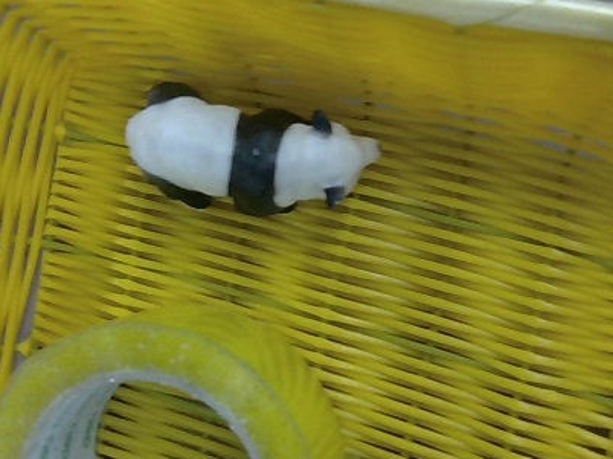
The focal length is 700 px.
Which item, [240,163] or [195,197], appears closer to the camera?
[240,163]

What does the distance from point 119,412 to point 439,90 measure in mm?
170

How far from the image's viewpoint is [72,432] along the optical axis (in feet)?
0.86

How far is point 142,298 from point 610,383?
0.563 ft

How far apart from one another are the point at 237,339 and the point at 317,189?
5.7 cm

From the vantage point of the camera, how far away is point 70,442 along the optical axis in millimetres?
264

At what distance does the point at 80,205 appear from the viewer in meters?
0.28

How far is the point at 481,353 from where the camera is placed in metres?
0.24

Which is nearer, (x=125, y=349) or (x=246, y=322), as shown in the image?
(x=125, y=349)

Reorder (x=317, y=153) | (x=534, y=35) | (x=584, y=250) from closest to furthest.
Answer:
(x=534, y=35), (x=317, y=153), (x=584, y=250)

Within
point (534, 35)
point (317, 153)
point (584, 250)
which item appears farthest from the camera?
point (584, 250)

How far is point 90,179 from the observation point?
27.6 centimetres

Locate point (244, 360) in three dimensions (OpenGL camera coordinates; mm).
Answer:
(-20, -42, -224)

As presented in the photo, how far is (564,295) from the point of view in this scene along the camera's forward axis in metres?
0.24

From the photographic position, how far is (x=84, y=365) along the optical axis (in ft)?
0.77

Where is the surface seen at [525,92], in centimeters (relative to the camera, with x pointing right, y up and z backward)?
(6.7, 4.2, -21.4)

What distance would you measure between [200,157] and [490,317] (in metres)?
0.11

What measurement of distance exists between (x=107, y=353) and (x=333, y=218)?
0.09 m

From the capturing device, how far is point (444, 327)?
0.25 meters

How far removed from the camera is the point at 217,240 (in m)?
0.27

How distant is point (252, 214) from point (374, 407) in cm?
8.2

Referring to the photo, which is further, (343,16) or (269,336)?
(269,336)

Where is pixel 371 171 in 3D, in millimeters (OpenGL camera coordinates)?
(23, 21, -254)
